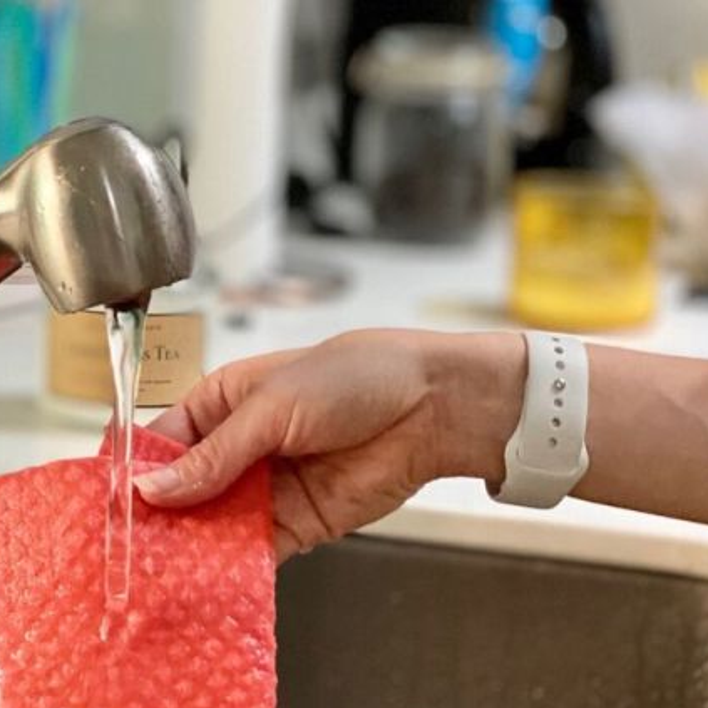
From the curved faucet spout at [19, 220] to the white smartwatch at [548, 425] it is 11.3 inches.
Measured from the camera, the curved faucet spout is 36.1 inches away.
